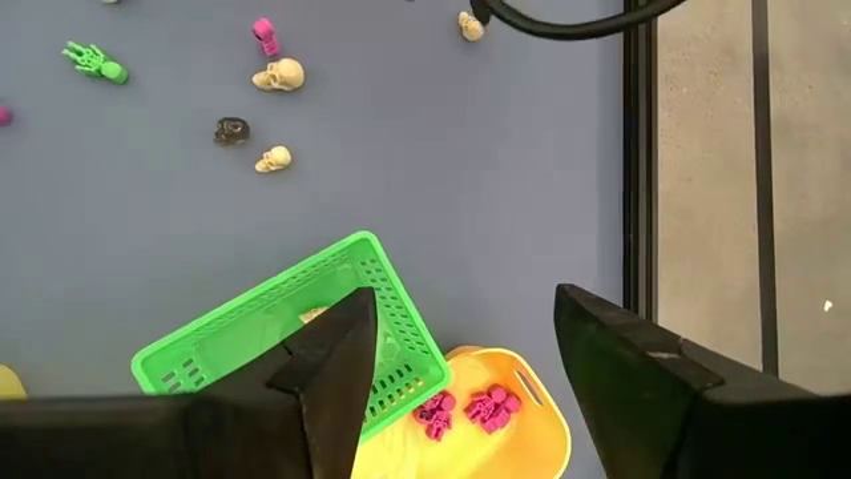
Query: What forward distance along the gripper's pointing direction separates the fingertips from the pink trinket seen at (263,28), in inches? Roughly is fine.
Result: 8 in
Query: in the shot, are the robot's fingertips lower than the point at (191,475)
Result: No
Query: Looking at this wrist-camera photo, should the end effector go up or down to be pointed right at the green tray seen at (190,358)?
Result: Down
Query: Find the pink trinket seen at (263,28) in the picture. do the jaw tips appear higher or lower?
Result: Lower
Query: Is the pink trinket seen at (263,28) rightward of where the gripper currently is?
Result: No
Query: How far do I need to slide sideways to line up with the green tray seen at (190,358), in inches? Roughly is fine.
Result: Left 6 in
